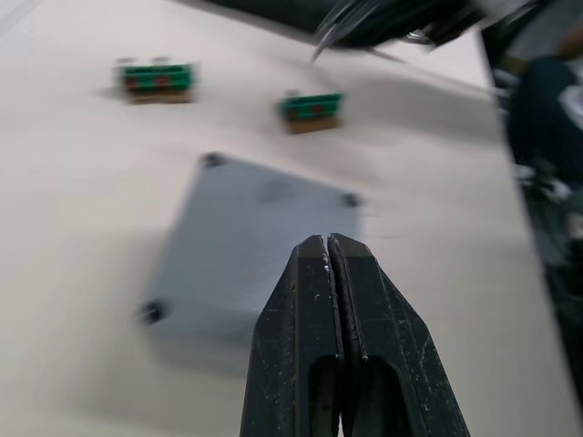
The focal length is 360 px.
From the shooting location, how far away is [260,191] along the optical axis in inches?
5.87

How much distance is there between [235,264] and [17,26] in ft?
0.832

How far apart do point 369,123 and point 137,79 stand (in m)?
0.161

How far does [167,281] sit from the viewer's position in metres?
0.120

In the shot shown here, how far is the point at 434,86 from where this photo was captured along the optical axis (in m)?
0.318

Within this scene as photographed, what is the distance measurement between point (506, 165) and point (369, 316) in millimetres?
272

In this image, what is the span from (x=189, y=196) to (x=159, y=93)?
12.1 cm

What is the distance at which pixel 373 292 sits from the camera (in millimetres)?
67

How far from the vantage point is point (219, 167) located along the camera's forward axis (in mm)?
151

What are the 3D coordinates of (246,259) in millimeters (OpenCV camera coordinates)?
(-17, 15, 129)

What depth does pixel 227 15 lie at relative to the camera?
308mm

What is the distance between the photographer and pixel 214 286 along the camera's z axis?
0.399 feet

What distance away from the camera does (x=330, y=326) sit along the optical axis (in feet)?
0.202

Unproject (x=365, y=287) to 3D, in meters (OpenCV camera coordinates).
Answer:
(0.014, 0.013, 0.068)

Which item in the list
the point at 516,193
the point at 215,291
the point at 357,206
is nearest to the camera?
the point at 215,291

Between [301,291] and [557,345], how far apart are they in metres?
0.204

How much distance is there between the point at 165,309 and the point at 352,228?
79 millimetres

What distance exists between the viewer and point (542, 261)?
233 millimetres

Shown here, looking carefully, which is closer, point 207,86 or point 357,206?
point 357,206

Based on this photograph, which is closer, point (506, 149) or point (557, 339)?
point (557, 339)

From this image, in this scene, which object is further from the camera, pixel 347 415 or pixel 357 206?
pixel 357 206

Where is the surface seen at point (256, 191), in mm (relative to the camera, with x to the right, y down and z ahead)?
(-15, -11, 148)

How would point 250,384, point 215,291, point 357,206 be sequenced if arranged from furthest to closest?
1. point 357,206
2. point 215,291
3. point 250,384
